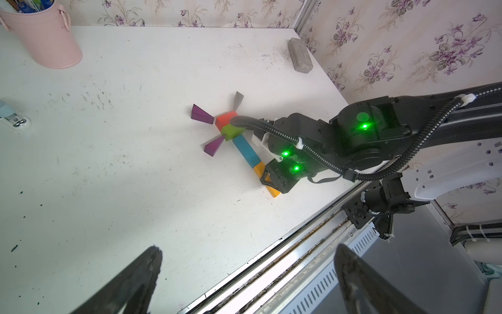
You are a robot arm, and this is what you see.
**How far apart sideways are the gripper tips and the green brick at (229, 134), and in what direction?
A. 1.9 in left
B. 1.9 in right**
A

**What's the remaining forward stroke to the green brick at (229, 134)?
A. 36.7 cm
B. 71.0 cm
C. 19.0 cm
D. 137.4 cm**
A

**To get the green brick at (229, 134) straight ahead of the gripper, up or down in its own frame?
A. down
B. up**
A

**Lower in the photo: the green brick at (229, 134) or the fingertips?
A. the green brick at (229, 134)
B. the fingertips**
B

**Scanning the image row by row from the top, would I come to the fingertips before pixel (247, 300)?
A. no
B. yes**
B

